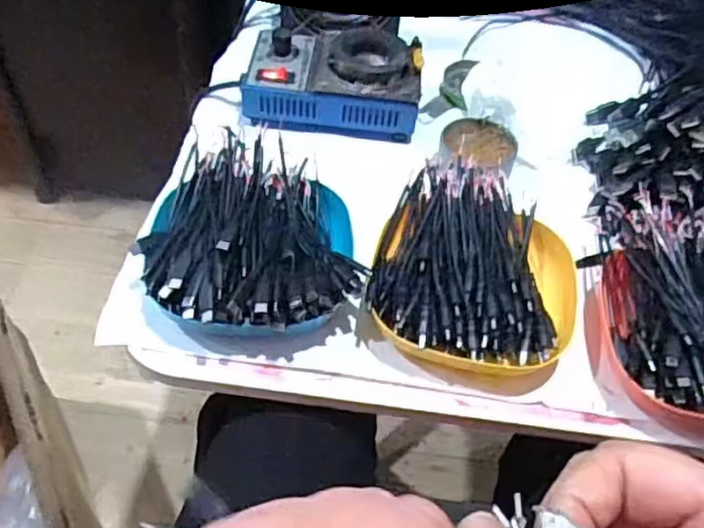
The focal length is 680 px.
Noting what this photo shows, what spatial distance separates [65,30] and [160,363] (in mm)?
620

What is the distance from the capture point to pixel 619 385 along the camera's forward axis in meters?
0.442

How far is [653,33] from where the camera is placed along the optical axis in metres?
0.695

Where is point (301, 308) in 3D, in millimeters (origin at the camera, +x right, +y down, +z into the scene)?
(-31, 27, 415)

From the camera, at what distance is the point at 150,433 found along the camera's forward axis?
95.6 cm

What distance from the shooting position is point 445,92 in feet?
2.089

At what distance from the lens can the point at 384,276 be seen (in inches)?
17.63

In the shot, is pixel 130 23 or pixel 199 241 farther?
pixel 130 23

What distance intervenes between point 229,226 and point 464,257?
15.9 cm

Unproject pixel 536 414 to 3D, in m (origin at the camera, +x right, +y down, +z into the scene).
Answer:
(0.117, 0.096, 0.433)

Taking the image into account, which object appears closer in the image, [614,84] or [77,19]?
[614,84]

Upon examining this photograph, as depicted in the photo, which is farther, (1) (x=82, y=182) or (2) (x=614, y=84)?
(1) (x=82, y=182)

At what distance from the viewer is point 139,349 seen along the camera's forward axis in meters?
0.442

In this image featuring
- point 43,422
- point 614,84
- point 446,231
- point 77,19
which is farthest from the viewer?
point 77,19

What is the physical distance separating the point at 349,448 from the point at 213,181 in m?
0.231

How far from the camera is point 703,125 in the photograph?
518 mm

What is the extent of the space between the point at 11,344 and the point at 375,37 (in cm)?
53.6

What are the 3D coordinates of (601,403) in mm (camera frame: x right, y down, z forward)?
(160, 90, 438)

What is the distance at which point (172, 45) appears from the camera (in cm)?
88.2

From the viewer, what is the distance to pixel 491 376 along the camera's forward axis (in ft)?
1.441

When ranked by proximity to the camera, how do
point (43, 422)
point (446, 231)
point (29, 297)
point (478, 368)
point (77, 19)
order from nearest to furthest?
point (478, 368) → point (446, 231) → point (43, 422) → point (77, 19) → point (29, 297)

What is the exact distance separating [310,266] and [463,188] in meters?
0.128

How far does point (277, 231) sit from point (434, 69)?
0.286 metres
